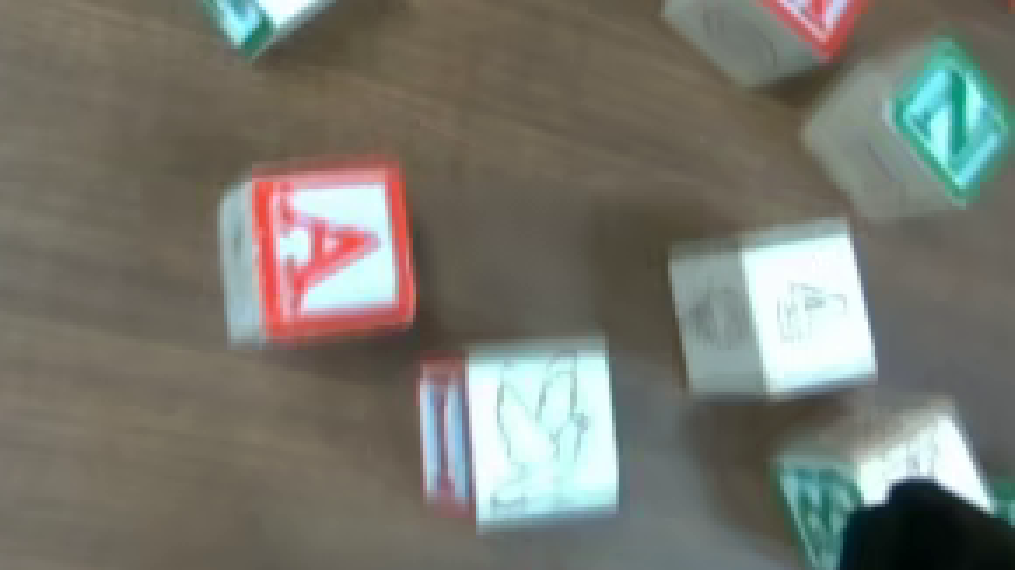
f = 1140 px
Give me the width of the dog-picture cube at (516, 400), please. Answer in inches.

About 1.4 in

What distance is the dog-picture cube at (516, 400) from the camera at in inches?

About 8.4 in

